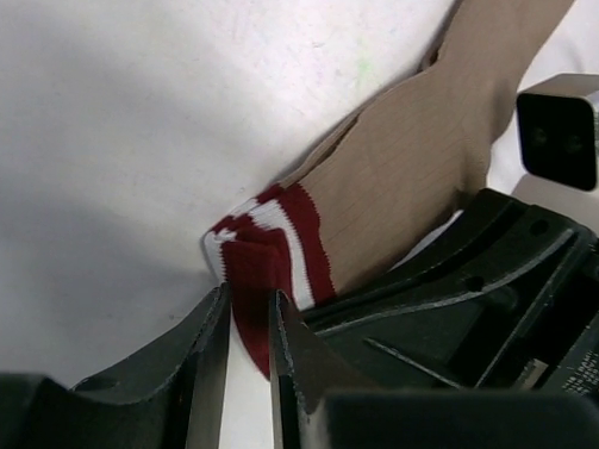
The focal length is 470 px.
**pixel (44, 285) or pixel (509, 337) nearer to camera**
Pixel (44, 285)

**What is the true 3D distance from pixel (497, 228) to pixel (509, 337)? Round it.**
0.05 m

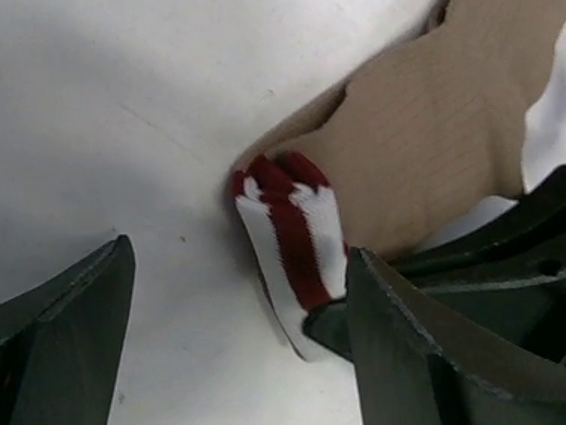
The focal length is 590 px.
**pixel (398, 244) or pixel (293, 210) nearer to camera**
Pixel (293, 210)

**What is the true 3D distance from pixel (398, 244) to pixel (352, 159)? Round it.**
0.05 m

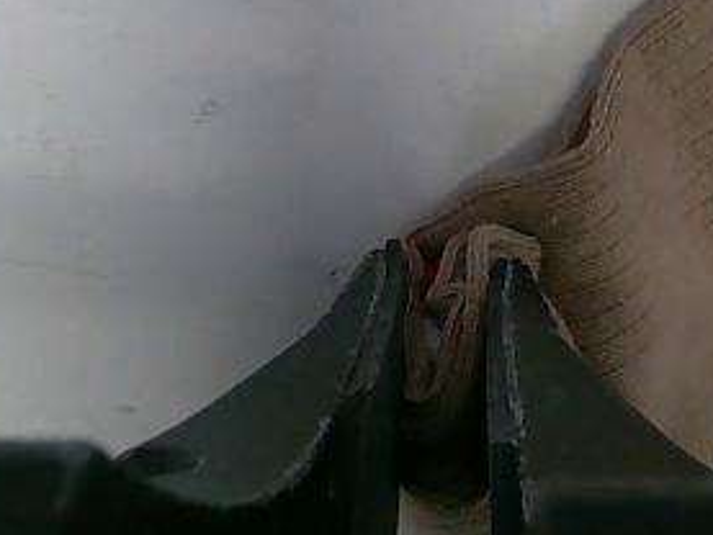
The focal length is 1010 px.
**What is the true 3D distance from pixel (444, 507) to pixel (279, 57)? Round it.**
0.07 m

